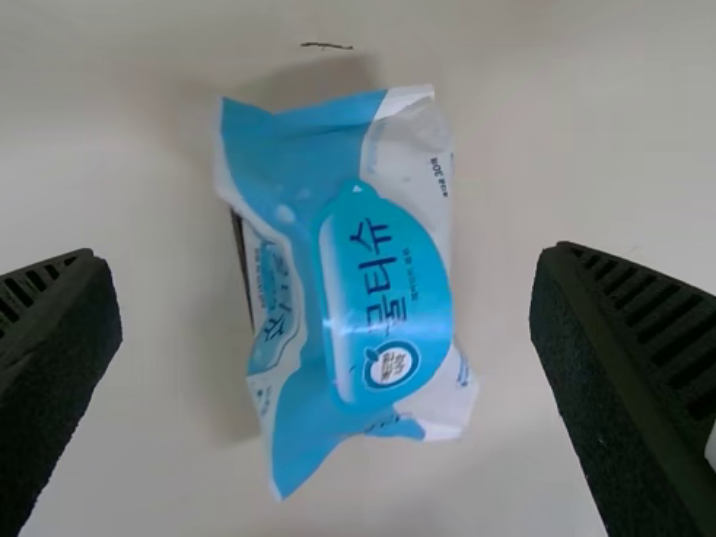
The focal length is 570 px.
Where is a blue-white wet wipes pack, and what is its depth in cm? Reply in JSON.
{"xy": [337, 186], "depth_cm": 17.8}
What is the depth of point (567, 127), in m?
0.27
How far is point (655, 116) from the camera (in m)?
0.29
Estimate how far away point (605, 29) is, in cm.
27.6
